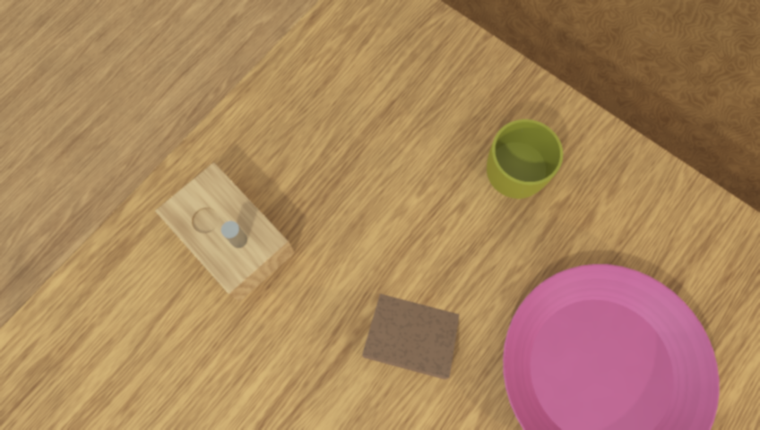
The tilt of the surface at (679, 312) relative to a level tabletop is 41 degrees.
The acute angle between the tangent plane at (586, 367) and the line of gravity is 90 degrees.
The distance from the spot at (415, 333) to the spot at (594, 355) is 158 mm.
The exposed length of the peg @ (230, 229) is 33 mm.
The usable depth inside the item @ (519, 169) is 41 mm.
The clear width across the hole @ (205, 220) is 23 mm.
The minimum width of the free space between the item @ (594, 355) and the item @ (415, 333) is 41 mm.
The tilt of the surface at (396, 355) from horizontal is 32 degrees.
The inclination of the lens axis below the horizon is 73 degrees.
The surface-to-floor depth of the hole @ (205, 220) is 4 mm.
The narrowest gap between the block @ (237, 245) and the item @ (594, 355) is 200 mm.
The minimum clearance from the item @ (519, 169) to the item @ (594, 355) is 75 mm.
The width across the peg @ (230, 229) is 14 mm.
